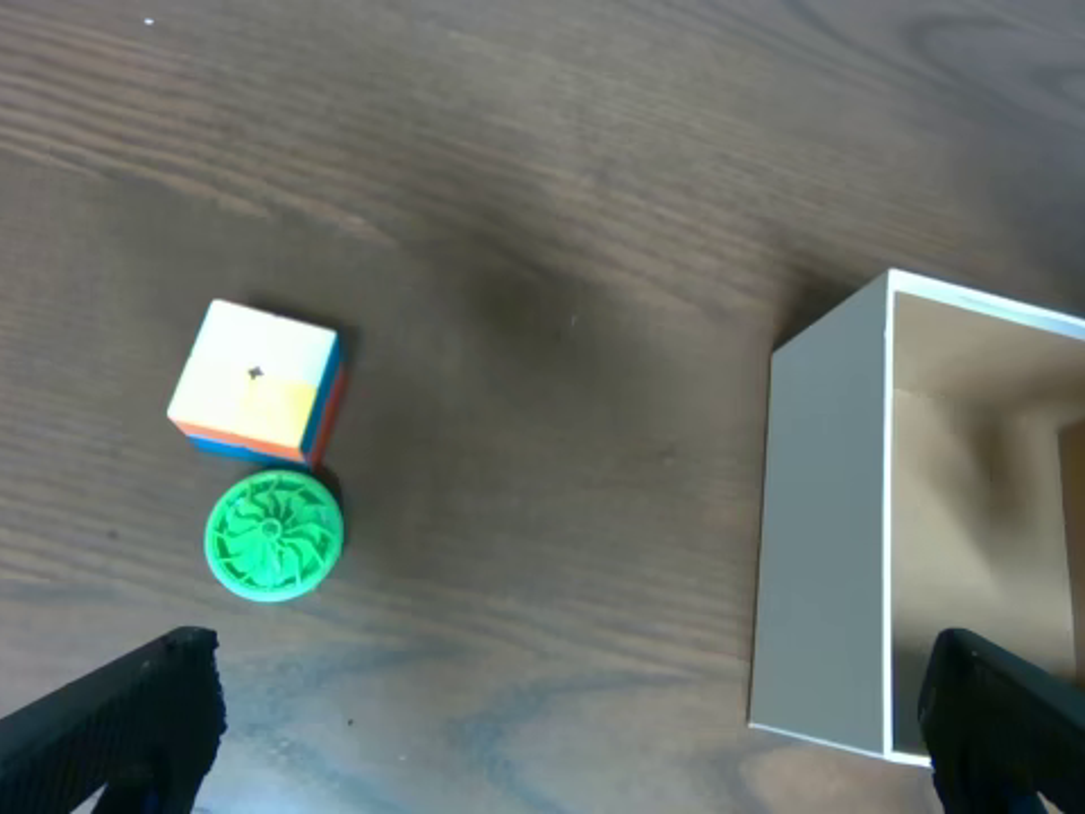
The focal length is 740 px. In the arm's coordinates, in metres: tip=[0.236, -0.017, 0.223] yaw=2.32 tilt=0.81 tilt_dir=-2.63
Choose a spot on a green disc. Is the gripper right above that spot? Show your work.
Green disc: pixel (276, 523)
Where the gripper would land: (426, 656)
Gap right in the picture ≈ -0.063 m
Gap up in the picture ≈ 0.049 m
Picture right, in the arm's axes = (cos(yaw), sin(yaw)) = (cos(2.32), sin(2.32)) = (-0.681, 0.732)
Picture up, in the arm's axes = (-sin(yaw), cos(yaw)) = (-0.732, -0.681)
Move = gap right · picture right + gap up · picture up = -0.063 · (-0.681, 0.732) + 0.049 · (-0.732, -0.681) = (0.007, -0.079) m
Target = tip + move = (0.236, -0.017) + (0.007, -0.079) = (0.243, -0.096) m
Length of the move = √(0.007² + (-0.079)²) = 0.079 m
Lined up (within 0.02 m)? 0.079 ≥ 0.02, so no
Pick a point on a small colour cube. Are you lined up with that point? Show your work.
Small colour cube: pixel (263, 380)
Where the gripper would land: (426, 656)
Gap right in the picture ≈ -0.072 m
Gap up in the picture ≈ 0.099 m
Picture right, in the arm's axes = (cos(yaw), sin(yaw)) = (cos(2.32), sin(2.32)) = (-0.681, 0.732)
Picture up, in the arm's axes = (-sin(yaw), cos(yaw)) = (-0.732, -0.681)
Move = gap right · picture right + gap up · picture up = -0.072 · (-0.681, 0.732) + 0.099 · (-0.732, -0.681) = (-0.023, -0.120) m
Target = tip + move = (0.236, -0.017) + (-0.023, -0.120) = (0.213, -0.137) m
Length of the move = √((-0.023)² + (-0.120)²) = 0.122 m
Lined up (within 0.02 m)? 0.122 ≥ 0.02, so no
